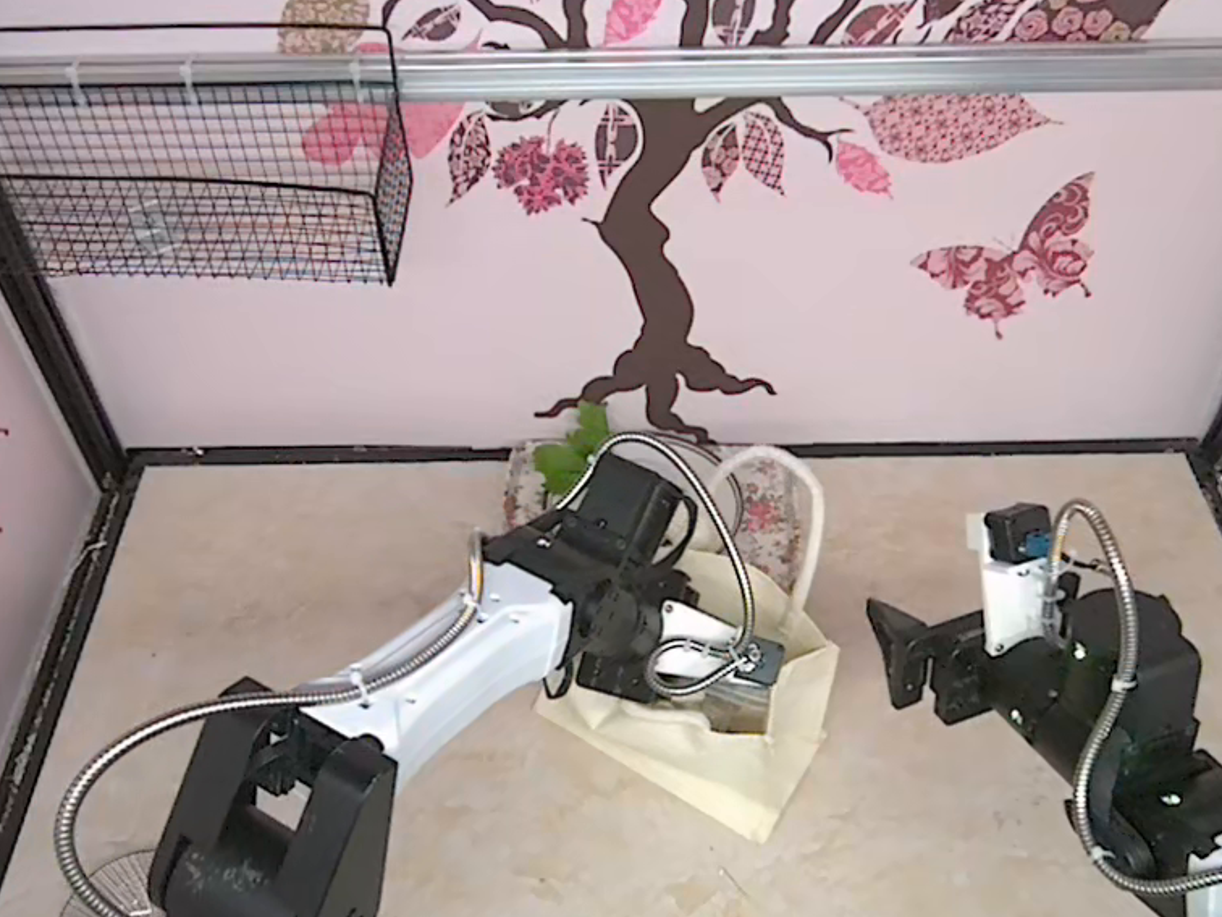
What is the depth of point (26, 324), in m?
1.08
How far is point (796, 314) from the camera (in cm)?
117.0
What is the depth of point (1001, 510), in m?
0.72
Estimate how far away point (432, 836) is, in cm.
95.5
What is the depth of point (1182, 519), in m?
1.19
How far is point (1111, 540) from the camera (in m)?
0.58
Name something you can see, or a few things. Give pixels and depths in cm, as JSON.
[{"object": "black wire basket", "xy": [29, 170], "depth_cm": 97.7}]
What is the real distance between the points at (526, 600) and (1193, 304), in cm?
85.6
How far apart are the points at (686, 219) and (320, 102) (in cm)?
33.6
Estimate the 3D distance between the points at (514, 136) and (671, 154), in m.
0.14
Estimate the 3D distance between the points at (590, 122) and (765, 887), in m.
0.65
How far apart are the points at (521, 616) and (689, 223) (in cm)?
56.6
